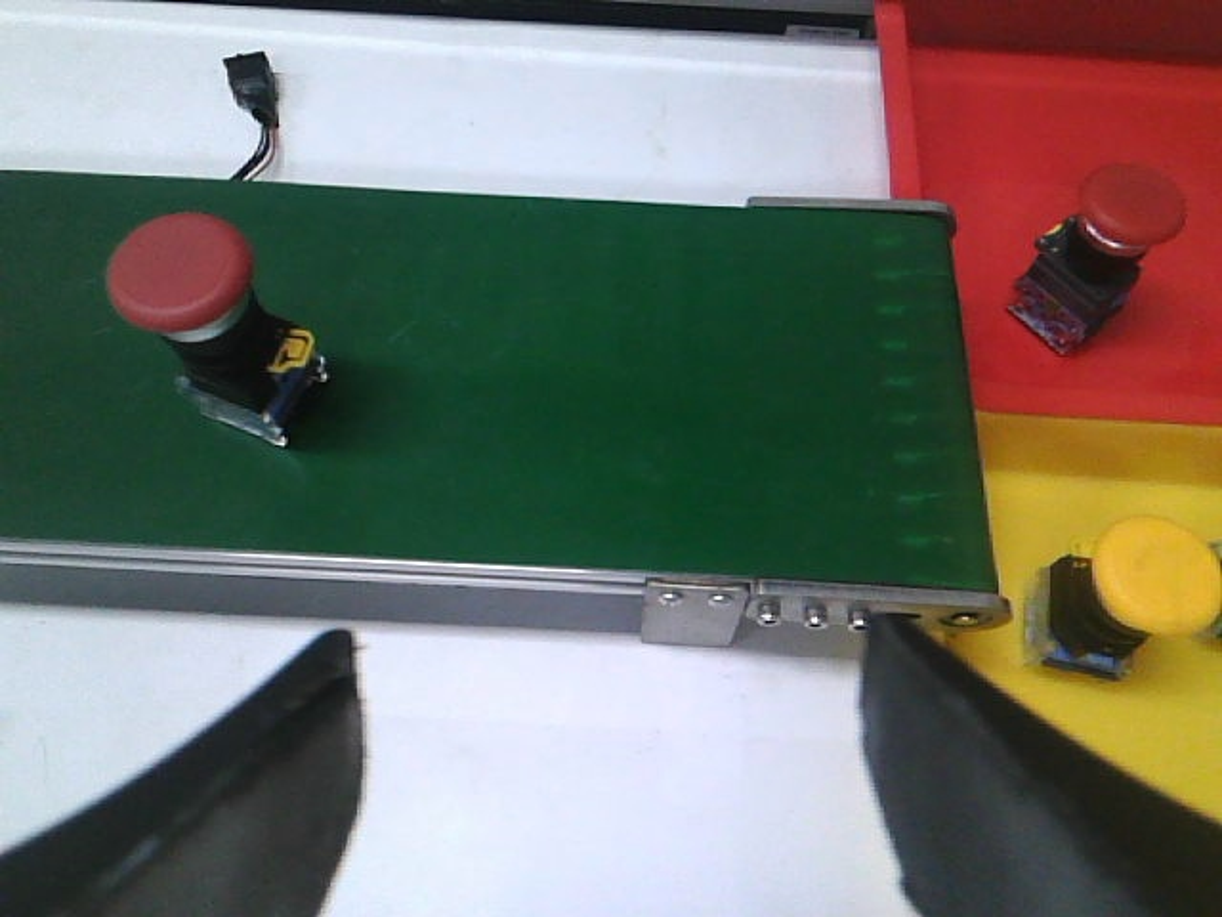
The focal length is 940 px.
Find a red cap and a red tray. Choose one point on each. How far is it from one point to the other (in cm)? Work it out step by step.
Red cap: pixel (180, 272), depth ≈ 25.3 cm
Red tray: pixel (1012, 96), depth ≈ 47.2 cm
Offset in the image plane ≈ 34.0 cm
Depth offset = 47.2 - 25.3 = 21.9 cm
Distance = √(offset in the image plane² + depth offset²) = √(34.0² + 21.9²) = 40.4 cm
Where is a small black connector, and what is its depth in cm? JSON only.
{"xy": [252, 81], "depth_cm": 46.4}
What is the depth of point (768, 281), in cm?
34.3
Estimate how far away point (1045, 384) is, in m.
0.398
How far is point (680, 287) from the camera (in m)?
0.342
